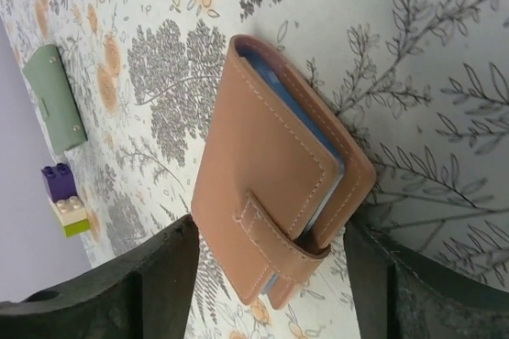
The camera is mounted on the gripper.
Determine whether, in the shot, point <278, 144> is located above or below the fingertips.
In the shot, point <278, 144> is above the fingertips.
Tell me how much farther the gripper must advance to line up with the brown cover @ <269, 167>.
About 14 millimeters along the axis.
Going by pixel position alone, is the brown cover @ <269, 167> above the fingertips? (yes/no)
Yes.
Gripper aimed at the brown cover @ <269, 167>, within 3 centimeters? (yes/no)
Yes.
